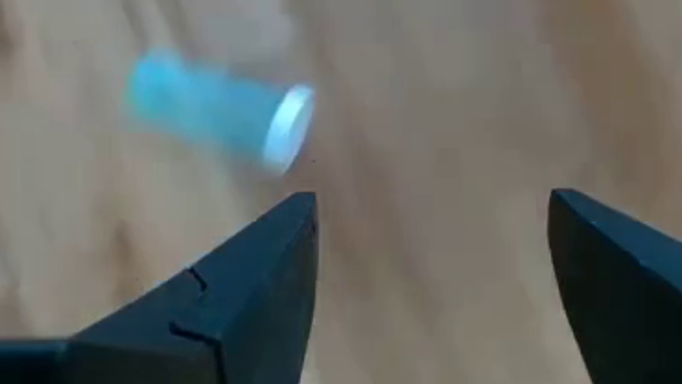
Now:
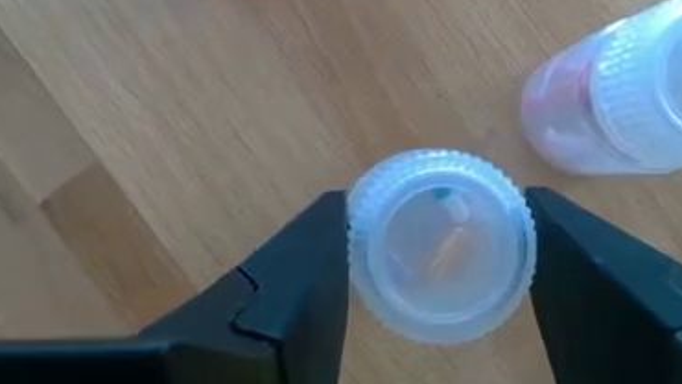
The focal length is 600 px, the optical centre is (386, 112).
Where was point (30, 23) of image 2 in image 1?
out of view
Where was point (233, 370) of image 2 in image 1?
on the gripper
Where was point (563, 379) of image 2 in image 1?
on the gripper
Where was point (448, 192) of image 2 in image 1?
out of view
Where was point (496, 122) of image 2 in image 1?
out of view
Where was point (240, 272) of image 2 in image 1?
on the gripper
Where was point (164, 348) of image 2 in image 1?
on the gripper
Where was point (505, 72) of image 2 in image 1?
out of view
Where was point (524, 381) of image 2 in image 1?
out of view
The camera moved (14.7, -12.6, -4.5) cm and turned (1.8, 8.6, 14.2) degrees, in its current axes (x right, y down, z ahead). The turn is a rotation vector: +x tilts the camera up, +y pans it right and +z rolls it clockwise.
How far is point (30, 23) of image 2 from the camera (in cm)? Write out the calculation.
Match in image 1: out of view, so can't triangulate
Estimated depth ≈ 28.8 cm
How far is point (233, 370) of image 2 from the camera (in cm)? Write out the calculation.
Match in image 1: it moves with the camera, so can't triangulate
Estimated depth ≈ 4.6 cm
